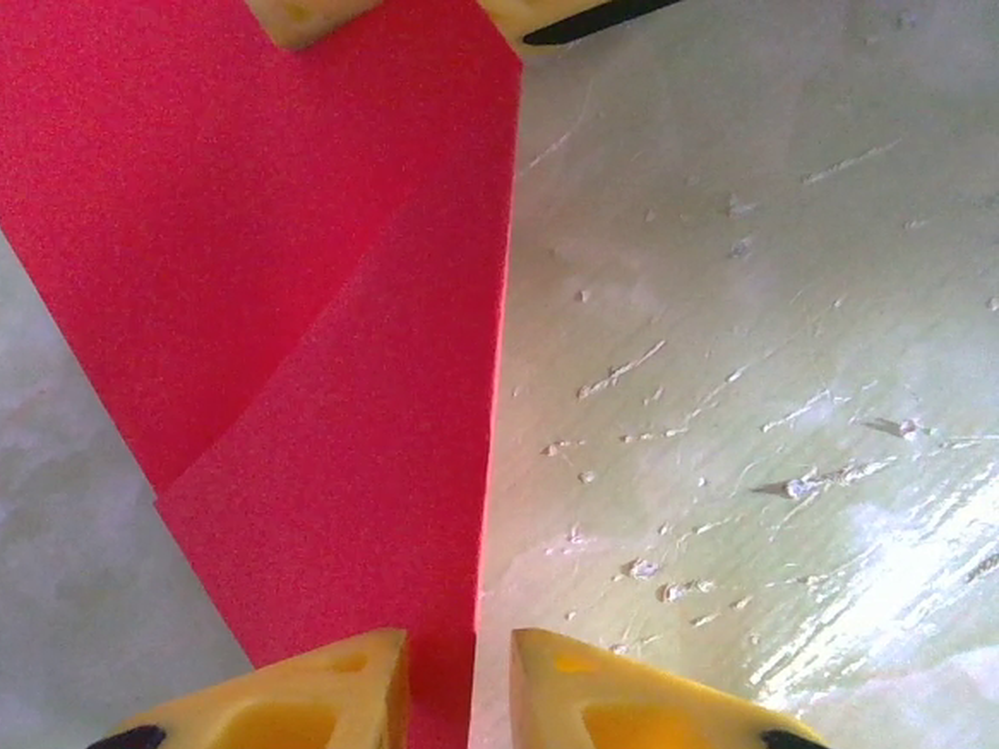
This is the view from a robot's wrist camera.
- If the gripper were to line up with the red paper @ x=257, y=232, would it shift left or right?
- Should be left.
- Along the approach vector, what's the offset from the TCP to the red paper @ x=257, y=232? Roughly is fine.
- 2in forward.
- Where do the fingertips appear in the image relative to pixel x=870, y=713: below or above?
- In the image, the fingertips are above pixel x=870, y=713.
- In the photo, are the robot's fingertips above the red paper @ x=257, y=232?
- No.
